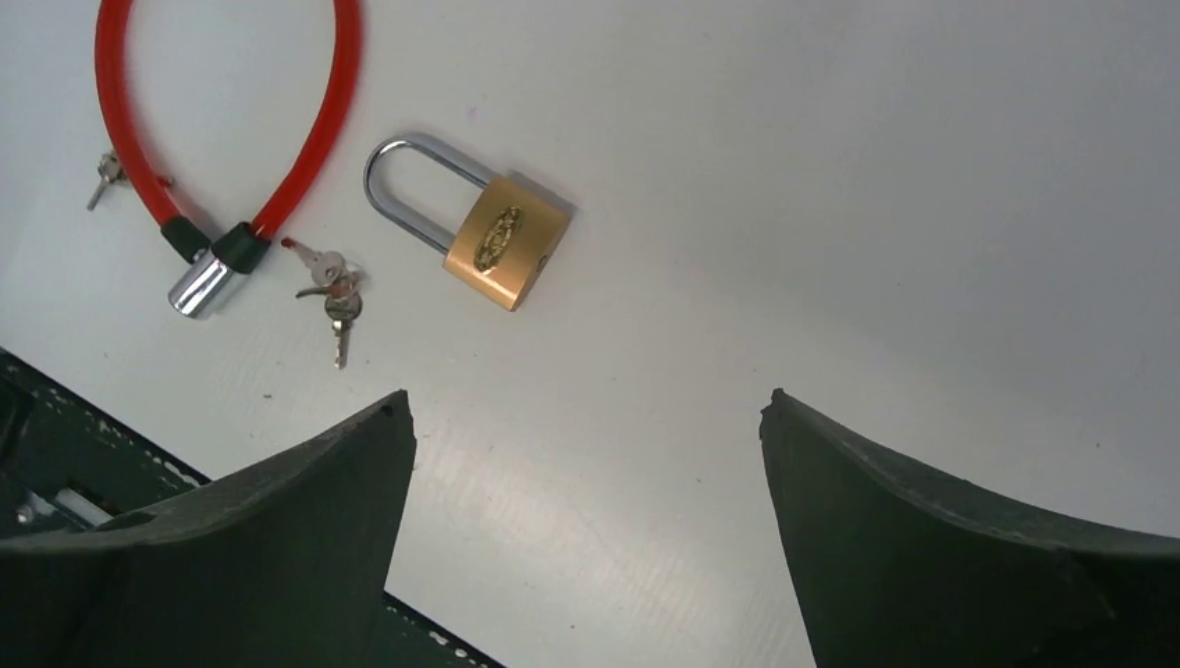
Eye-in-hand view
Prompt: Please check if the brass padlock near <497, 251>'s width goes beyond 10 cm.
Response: nope

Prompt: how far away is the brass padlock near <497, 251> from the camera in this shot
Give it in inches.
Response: 12.1

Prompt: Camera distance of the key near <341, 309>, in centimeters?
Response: 33.4

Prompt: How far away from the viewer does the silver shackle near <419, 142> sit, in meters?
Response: 0.329

